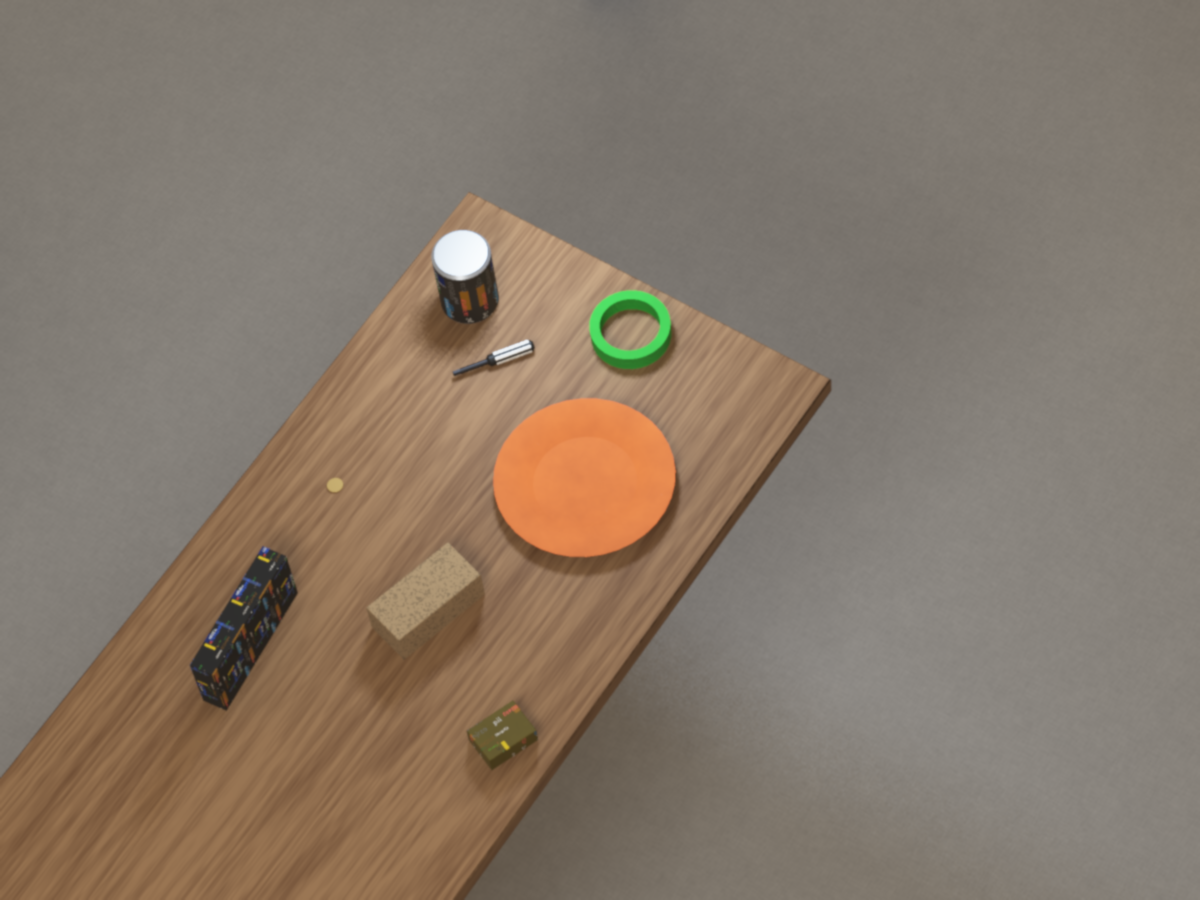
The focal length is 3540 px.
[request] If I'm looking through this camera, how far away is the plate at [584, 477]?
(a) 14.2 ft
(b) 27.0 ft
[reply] (a) 14.2 ft
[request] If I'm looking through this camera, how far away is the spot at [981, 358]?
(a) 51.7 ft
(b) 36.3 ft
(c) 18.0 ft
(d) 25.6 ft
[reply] (c) 18.0 ft
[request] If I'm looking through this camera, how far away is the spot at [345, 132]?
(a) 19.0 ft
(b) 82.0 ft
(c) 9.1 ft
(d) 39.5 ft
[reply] (a) 19.0 ft
